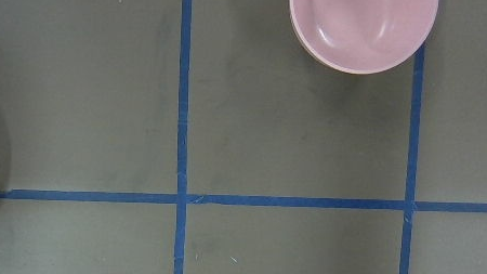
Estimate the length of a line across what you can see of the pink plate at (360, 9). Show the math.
Physical size ≈ 13.4 cm
Edge pixels: (290, 9), (436, 9)
Size in pixels = 436 - 290 = 146 px
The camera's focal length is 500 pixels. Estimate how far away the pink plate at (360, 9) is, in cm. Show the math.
Distance = focal length * physical size / size in pixels = 500 * 13.4 / 146 = 45.9 cm
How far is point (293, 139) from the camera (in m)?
0.523
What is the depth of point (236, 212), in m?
0.527
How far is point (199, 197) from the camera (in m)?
0.526
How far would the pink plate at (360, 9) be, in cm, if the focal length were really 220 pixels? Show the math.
Distance = focal length * physical size / size in pixels = 220 * 13.4 / 146 = 20.2 cm
